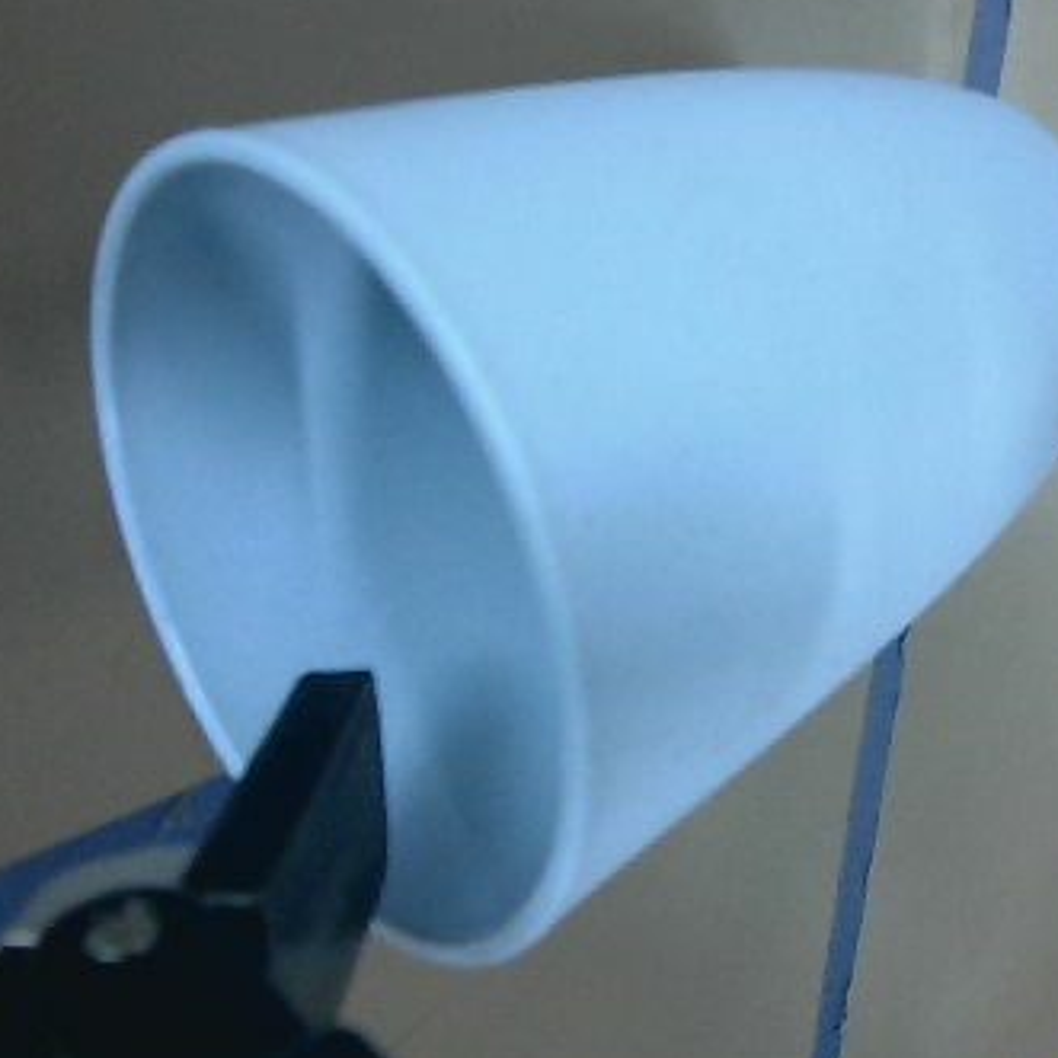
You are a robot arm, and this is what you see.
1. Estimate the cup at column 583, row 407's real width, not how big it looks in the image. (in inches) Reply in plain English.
The breadth of the cup at column 583, row 407 is about 2.9 inches.
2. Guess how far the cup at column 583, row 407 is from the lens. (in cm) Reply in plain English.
The camera sees the cup at column 583, row 407 at a depth of 12.2 centimetres.
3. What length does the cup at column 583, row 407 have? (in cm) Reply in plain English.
A ruler laid along the cup at column 583, row 407 would read about 10.7 centimetres.
